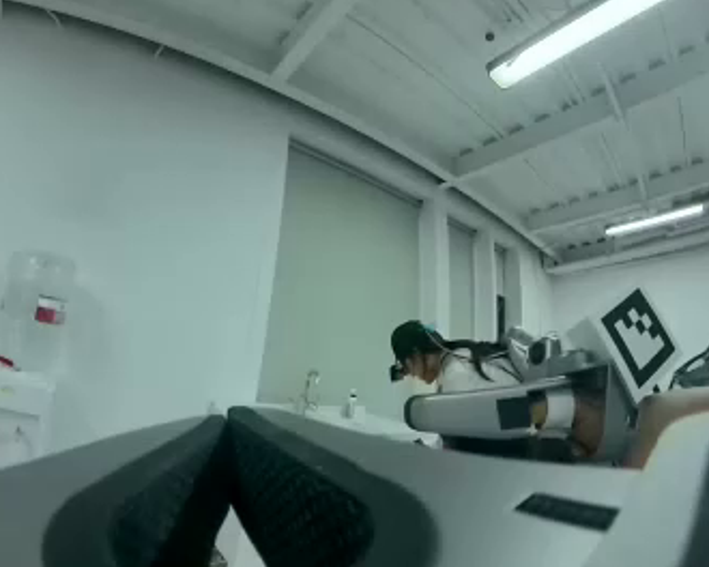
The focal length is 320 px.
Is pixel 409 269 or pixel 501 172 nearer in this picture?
pixel 409 269

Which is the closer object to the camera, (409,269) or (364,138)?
(364,138)

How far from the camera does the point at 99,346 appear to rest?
3.634 ft

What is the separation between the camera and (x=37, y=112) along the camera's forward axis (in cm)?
93.7

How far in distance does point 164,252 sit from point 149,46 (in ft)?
4.51

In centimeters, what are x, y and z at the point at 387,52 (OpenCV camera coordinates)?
(32.0, -148.6, 193.1)

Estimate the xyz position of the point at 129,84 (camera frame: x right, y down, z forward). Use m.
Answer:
(-1.172, -1.137, 1.306)

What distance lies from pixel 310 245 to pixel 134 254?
4.049 feet

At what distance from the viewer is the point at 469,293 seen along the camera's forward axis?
3915mm

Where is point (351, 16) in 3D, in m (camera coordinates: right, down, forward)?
(0.103, -1.560, 1.628)

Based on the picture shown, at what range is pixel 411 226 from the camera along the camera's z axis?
3.24 meters

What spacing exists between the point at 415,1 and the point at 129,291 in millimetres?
2215

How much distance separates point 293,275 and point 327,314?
38.0cm

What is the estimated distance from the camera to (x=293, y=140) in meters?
2.26

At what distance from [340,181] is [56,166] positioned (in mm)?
2056

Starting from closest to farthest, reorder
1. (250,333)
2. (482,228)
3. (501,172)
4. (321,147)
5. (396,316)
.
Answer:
(250,333) → (321,147) → (396,316) → (501,172) → (482,228)

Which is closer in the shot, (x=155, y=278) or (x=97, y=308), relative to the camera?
(x=97, y=308)

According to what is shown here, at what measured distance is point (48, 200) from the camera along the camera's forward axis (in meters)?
0.98

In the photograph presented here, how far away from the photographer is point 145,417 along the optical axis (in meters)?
1.22

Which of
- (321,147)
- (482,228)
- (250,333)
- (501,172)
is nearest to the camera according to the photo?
(250,333)

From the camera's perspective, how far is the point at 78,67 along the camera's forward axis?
42.96 inches

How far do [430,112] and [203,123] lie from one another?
72.06 inches

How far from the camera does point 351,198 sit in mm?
2671
